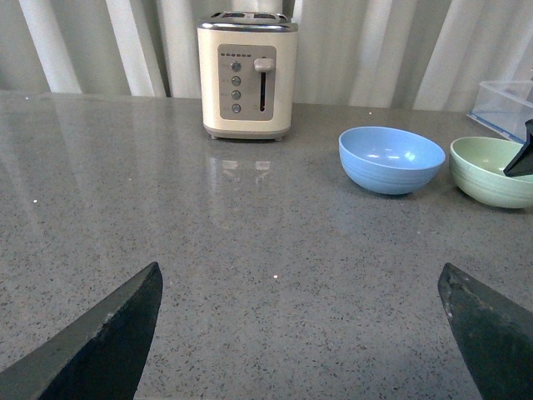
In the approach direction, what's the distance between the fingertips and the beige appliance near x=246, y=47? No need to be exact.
About 0.45 m.

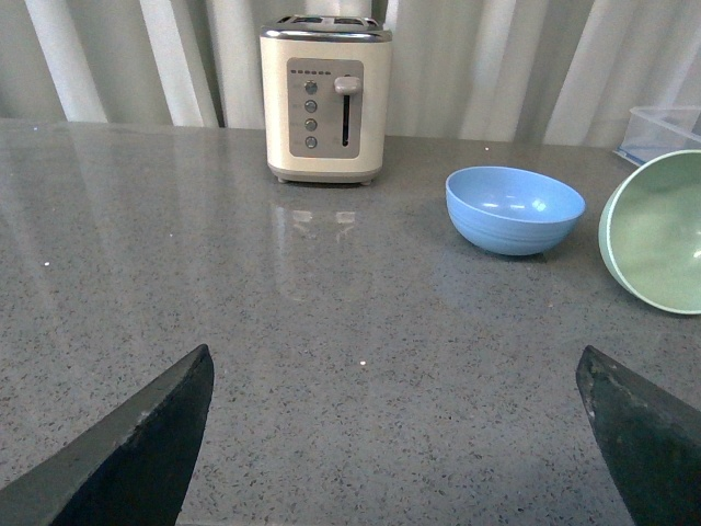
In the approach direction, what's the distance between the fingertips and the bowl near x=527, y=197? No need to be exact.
About 0.38 m.

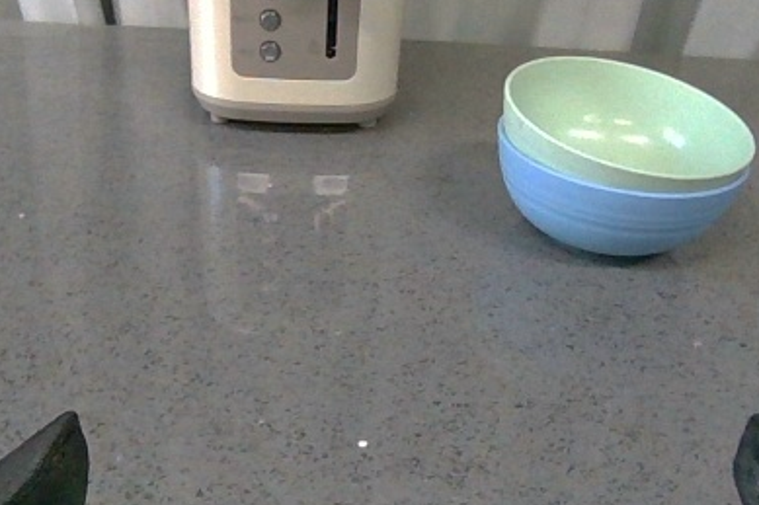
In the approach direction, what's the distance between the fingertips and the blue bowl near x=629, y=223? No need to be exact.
About 0.28 m.

